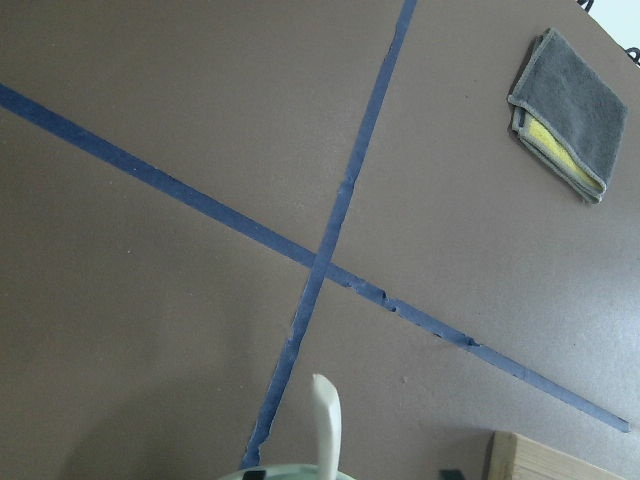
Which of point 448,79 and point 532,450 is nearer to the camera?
point 532,450

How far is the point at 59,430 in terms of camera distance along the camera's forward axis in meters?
0.198

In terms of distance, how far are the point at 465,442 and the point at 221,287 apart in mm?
192

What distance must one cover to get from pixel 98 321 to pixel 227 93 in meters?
0.141

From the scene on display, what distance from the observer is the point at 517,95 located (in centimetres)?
39.4

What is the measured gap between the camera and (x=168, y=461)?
21.6 centimetres

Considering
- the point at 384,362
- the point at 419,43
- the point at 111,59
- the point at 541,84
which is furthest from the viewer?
the point at 541,84

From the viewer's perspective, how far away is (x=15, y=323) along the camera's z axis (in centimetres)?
19.7

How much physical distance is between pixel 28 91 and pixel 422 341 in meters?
0.258

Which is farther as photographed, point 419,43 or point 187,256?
point 419,43

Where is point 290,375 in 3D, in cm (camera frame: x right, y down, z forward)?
(-1.6, 7.2, 25.4)

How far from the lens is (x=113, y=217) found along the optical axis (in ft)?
0.735

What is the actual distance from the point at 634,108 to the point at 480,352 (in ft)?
1.207

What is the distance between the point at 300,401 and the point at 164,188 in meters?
0.134

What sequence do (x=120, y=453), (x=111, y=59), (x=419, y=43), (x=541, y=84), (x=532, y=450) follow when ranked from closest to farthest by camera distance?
(x=120, y=453)
(x=111, y=59)
(x=532, y=450)
(x=419, y=43)
(x=541, y=84)

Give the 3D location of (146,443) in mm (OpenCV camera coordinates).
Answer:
(-80, 92, 213)

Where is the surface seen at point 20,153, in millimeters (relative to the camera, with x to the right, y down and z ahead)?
(-136, -40, 210)

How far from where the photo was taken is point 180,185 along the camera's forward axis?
0.243 metres

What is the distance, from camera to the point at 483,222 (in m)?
0.353

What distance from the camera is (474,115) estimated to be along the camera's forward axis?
1.214ft

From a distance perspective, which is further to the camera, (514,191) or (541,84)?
(541,84)

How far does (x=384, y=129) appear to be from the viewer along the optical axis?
32.0 cm

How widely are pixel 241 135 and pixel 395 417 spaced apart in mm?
191
